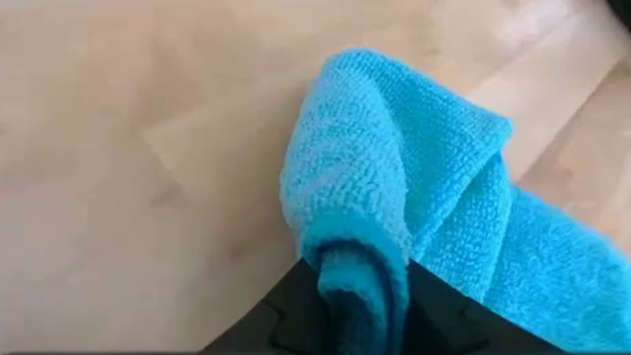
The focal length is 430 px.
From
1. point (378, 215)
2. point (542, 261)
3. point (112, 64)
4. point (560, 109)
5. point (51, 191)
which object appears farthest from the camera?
point (560, 109)

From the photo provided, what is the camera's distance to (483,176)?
0.13m

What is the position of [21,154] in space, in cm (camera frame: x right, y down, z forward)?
(-7.2, -0.6, 10.5)

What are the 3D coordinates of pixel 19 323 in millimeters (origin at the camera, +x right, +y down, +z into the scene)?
(-64, 32, 91)

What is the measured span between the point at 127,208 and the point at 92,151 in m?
0.02

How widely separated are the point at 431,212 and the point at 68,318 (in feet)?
0.30

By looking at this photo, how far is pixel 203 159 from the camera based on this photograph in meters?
0.13

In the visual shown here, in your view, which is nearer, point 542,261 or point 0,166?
point 0,166

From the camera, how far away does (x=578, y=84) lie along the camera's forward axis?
26.4 centimetres

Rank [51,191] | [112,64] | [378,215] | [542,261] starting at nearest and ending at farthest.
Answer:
1. [378,215]
2. [51,191]
3. [112,64]
4. [542,261]

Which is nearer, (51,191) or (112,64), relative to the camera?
(51,191)

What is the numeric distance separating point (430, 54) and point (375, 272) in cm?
15.0

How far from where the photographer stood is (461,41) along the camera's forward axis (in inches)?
8.60

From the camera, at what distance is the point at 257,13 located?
0.526 ft

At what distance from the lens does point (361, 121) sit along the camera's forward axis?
0.368 feet

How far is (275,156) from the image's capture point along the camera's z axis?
0.455 ft

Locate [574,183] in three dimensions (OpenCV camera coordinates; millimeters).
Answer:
(133, 3, 217)

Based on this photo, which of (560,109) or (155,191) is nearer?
(155,191)

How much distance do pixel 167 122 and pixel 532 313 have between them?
127 millimetres

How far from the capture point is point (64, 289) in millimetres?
98

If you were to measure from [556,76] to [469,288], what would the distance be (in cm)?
19.3

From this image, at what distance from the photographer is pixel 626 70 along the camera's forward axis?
0.31 metres
